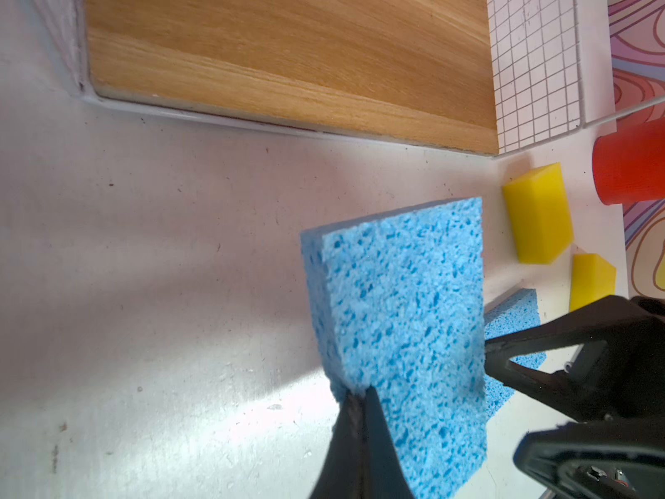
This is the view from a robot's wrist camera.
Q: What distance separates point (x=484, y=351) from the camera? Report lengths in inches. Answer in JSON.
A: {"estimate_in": 4.7}
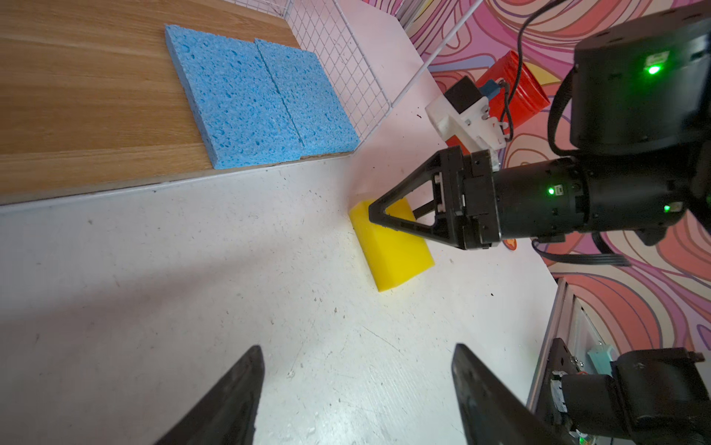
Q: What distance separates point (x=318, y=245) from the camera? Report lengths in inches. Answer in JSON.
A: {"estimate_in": 9.0}
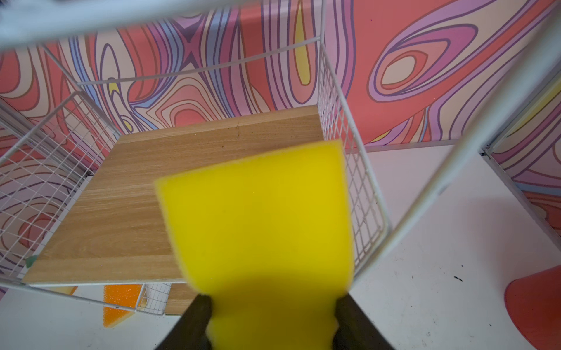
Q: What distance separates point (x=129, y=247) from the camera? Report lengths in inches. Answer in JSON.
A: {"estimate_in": 7.1}
